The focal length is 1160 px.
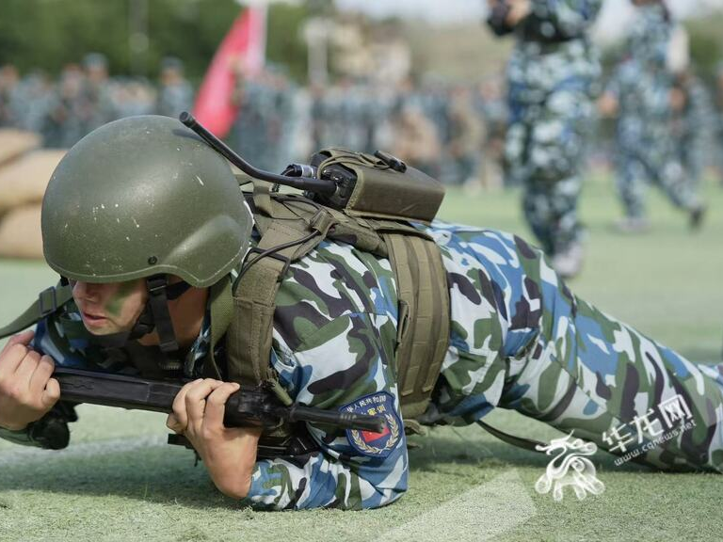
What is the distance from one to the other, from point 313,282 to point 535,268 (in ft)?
2.43

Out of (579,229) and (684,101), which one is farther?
(684,101)

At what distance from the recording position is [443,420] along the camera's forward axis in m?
2.82

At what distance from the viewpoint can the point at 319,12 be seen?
2931 inches

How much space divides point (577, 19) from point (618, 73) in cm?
566

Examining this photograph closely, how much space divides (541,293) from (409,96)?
24440mm

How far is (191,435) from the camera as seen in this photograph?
7.79 ft

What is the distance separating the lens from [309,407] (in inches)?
93.0

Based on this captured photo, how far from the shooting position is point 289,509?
2601 millimetres

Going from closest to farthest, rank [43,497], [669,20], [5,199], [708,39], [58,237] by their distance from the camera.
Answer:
[58,237]
[43,497]
[5,199]
[669,20]
[708,39]

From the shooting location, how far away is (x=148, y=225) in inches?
90.1

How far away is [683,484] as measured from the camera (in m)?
2.93

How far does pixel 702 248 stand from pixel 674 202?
1.86 meters

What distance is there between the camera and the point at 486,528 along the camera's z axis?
99.7 inches

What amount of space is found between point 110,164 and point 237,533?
0.82 metres

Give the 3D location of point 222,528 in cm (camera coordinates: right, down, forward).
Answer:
(-30, 55, 249)

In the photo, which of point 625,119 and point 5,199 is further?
point 625,119

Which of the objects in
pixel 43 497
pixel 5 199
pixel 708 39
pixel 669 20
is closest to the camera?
pixel 43 497

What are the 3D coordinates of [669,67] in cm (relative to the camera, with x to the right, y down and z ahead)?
(311, -206, 1187)

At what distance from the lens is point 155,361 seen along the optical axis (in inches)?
101

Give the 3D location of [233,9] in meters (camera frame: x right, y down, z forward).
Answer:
(-6.99, -14.31, 63.45)

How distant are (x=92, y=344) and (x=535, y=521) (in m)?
1.07
